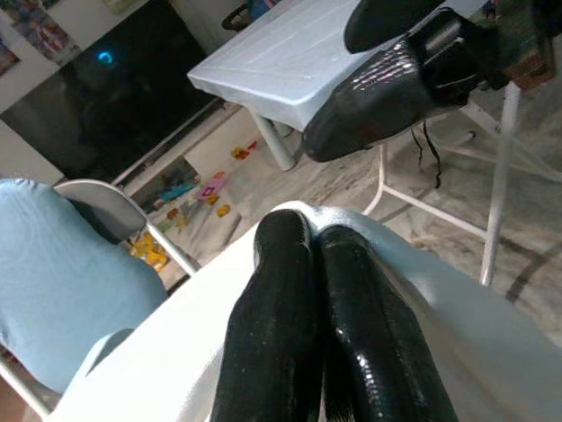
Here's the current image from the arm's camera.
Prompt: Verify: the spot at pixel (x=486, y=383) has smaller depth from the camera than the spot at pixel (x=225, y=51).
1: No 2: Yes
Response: 2

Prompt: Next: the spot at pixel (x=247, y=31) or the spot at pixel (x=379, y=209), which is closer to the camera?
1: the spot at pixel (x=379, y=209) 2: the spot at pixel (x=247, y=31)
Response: 2

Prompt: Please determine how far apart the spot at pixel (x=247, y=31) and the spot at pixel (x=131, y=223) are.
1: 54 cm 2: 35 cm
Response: 1

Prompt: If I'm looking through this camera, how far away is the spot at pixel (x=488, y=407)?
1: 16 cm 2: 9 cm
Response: 2

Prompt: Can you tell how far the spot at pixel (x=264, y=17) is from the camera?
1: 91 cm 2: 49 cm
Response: 1

